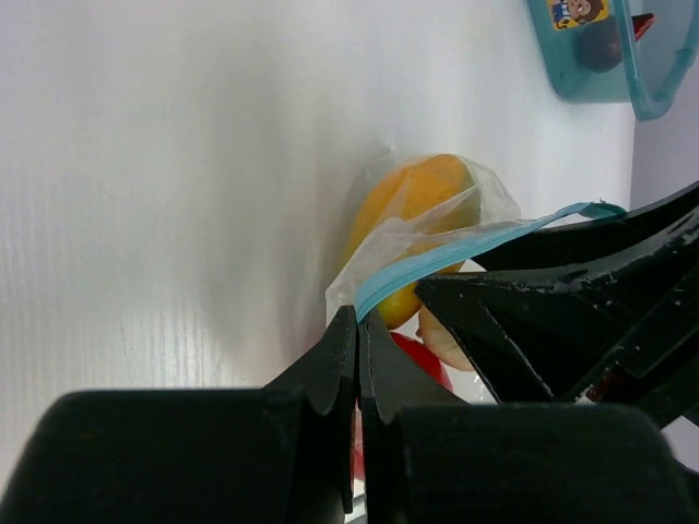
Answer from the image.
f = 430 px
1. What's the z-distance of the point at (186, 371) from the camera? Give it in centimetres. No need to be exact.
About 21 centimetres
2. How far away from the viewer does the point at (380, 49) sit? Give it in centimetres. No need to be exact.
About 27 centimetres
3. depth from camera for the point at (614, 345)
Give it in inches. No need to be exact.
About 5 inches
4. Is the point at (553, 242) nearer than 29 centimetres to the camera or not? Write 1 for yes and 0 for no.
1
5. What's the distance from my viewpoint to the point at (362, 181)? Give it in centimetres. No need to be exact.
About 27 centimetres
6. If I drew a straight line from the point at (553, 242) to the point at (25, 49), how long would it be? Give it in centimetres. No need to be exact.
About 23 centimetres
